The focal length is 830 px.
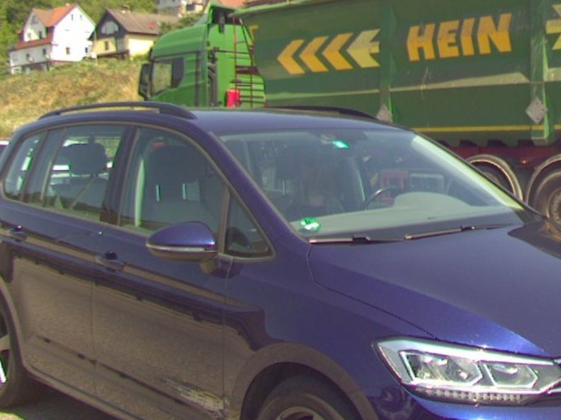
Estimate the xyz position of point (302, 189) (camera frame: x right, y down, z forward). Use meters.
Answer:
(0.16, -0.14, 5.46)

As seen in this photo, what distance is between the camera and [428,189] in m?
4.51

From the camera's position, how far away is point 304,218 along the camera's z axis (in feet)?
17.7

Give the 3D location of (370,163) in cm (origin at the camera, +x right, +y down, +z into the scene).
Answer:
(51, -25, 468)

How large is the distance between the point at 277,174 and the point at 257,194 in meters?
0.22

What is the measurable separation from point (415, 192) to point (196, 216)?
1999mm

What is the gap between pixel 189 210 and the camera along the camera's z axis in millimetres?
6124

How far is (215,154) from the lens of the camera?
17.2 ft

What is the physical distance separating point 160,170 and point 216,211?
2.29 metres

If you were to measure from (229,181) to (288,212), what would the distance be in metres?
0.45

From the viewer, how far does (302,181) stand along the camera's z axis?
5.44 metres

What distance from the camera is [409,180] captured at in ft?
14.8

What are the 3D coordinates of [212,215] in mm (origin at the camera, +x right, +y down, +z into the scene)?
(-443, 21, 6142)

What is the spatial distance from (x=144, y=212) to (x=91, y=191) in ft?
1.01

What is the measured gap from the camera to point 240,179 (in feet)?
17.0

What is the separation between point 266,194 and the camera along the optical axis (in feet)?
17.3

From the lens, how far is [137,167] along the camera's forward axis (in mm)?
3976
